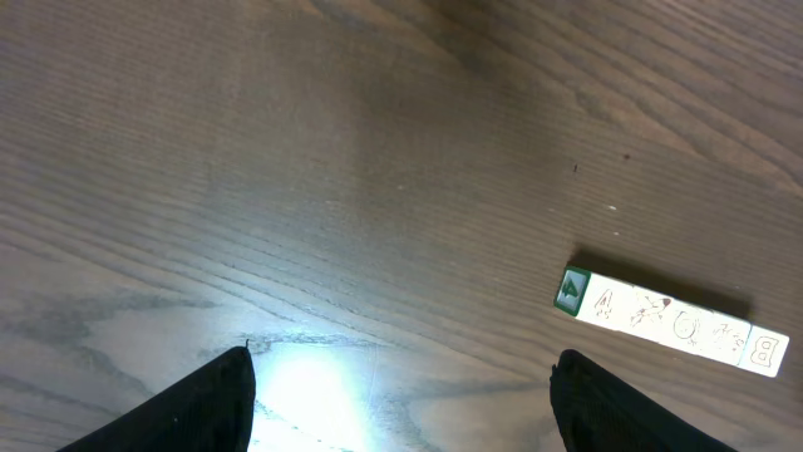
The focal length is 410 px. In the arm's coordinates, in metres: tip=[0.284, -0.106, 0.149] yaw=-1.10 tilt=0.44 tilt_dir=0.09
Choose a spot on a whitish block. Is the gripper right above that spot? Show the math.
Whitish block: pixel (768, 343)
Where the gripper would land: (358, 267)
Error right in the image ≈ 0.268 m
Error up in the image ≈ -0.049 m
Image right, in the arm's axes = (cos(yaw), sin(yaw)) = (cos(-1.10), sin(-1.10)) = (0.454, -0.891)
Image up, in the arm's axes = (-sin(yaw), cos(yaw)) = (0.891, 0.454)
Move = error right * image right + error up * image up = 0.268 * (0.454, -0.891) + (-0.049) * (0.891, 0.454) = (0.078, -0.261) m
Goal = tip + move = (0.284, -0.106) + (0.078, -0.261) = (0.362, -0.367) m
Length of the move = sqrt(0.078^2 + (-0.261)^2) = 0.272 m
Lined up (within 0.02 m)? 0.272 >= 0.02, so no
